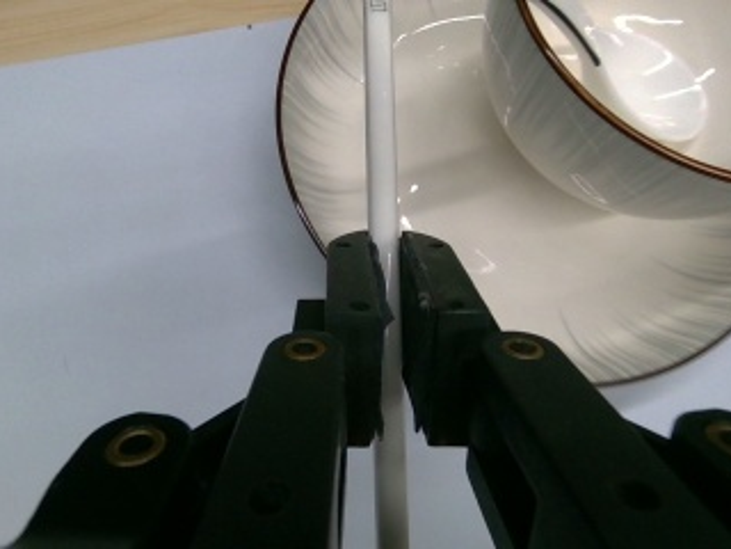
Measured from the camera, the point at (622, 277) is 0.18 meters away.
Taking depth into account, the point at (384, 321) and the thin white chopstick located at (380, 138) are 0.04 meters apart.
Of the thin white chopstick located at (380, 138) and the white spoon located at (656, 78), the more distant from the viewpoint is the white spoon.
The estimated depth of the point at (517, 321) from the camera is 0.17 meters.
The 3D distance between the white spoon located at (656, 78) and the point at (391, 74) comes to 0.12 meters.
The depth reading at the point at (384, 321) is 0.08 meters.
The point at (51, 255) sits 0.17 meters from the camera.
